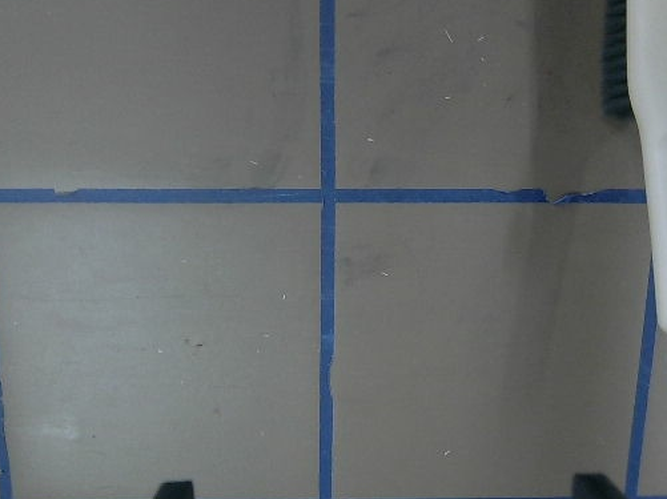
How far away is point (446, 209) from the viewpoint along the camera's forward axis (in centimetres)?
43.5

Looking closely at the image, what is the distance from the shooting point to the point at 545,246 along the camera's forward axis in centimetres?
44.1

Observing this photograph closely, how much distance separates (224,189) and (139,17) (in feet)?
0.405

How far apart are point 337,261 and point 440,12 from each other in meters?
0.180

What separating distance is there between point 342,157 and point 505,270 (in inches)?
5.58

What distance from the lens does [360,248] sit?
43.9cm

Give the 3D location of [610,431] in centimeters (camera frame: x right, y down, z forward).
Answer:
(21.1, 13.9, 46.7)

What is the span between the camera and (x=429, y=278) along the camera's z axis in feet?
1.455

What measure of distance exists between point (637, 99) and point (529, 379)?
0.684ft

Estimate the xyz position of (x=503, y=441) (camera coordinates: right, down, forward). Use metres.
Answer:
(0.130, 0.146, 0.467)

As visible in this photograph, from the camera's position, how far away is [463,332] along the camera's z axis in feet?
1.479

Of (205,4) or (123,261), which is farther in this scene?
(123,261)

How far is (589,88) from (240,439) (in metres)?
0.354

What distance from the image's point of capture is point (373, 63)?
1.370 ft

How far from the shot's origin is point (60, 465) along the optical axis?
1.517 feet

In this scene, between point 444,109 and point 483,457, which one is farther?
point 483,457

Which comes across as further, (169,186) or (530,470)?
(530,470)

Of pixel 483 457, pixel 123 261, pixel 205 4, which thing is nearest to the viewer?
pixel 205 4

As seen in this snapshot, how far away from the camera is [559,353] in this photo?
17.93 inches

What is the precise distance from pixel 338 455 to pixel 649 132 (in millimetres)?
309

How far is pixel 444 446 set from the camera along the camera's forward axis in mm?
466

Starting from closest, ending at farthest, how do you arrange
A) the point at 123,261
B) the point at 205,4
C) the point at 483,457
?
the point at 205,4 < the point at 123,261 < the point at 483,457

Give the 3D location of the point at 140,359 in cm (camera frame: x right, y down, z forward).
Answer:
(-14.1, 8.1, 44.9)
